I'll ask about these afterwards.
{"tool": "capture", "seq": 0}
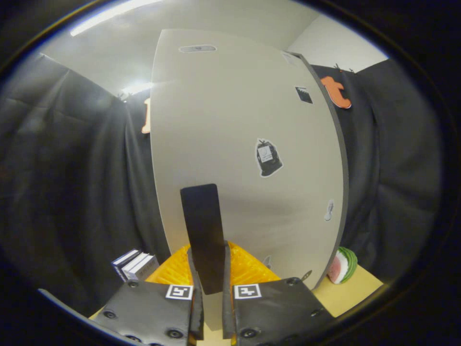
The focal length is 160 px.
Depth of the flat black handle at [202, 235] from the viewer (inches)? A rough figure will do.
5 inches
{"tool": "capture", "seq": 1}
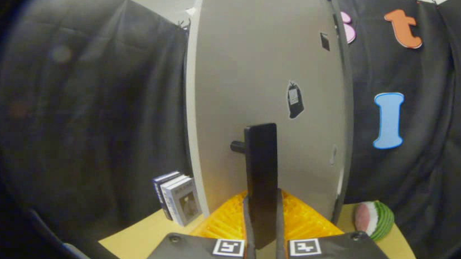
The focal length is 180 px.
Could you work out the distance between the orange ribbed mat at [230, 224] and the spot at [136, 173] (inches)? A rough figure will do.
37 inches
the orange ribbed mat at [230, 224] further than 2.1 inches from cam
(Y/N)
Y
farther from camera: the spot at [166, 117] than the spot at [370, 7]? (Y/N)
Y
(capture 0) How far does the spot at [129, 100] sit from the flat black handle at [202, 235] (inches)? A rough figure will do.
48 inches
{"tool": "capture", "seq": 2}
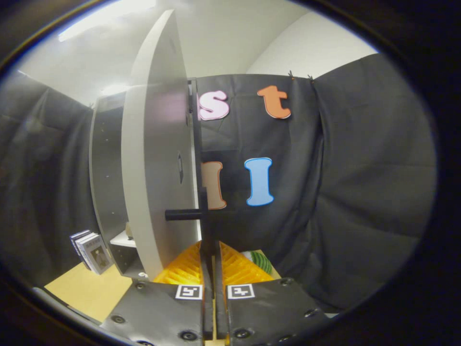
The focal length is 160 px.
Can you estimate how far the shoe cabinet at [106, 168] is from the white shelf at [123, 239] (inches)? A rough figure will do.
12 inches
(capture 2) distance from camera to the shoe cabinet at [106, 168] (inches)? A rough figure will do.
18 inches
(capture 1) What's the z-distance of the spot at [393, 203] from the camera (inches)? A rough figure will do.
24 inches
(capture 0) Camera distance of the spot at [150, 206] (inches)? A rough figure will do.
31 inches
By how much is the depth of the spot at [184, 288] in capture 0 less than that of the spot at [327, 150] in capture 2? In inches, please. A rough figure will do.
26 inches
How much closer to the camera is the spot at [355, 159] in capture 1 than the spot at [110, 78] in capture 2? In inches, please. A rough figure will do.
21 inches
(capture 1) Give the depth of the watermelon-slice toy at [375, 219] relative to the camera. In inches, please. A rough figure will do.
17 inches
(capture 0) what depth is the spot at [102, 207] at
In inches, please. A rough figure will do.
23 inches
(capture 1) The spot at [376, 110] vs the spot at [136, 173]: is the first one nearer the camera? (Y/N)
Y
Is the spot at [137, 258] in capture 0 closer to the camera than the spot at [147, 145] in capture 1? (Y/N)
Y
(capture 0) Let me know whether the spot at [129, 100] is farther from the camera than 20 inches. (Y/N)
Y
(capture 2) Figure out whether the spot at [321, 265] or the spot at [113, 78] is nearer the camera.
the spot at [321, 265]
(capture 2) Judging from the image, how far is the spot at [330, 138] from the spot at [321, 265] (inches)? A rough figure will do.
34 inches
